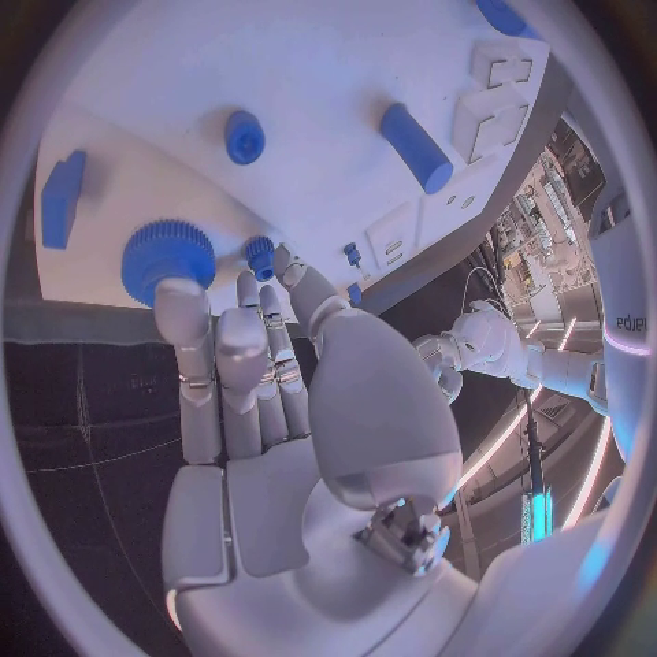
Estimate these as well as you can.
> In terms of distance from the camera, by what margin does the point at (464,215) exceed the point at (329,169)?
Something like 13.3 cm.
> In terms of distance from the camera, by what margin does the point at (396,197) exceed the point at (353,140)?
Something like 6.1 cm.
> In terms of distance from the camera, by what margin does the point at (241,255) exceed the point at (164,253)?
Something like 5.5 cm.
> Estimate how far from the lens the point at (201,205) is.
Depth: 8.0 cm.
